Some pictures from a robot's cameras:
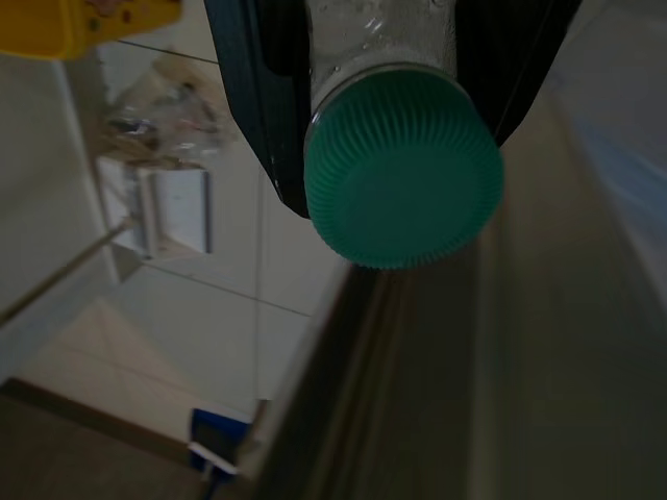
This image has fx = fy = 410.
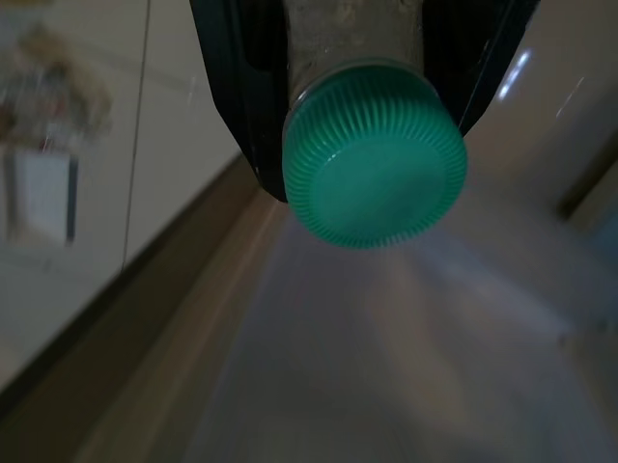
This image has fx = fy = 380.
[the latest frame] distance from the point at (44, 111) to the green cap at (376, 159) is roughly 84.9 cm
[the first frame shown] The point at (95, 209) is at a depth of 97.8 cm.
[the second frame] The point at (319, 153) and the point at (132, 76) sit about 81.4 cm from each other.
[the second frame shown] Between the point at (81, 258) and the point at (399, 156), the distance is 106.7 cm.
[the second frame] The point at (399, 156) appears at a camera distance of 6.4 cm.
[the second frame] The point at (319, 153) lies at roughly 6.3 cm from the camera.
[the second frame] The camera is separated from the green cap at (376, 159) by 6.4 cm.
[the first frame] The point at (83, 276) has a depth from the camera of 100.2 cm.
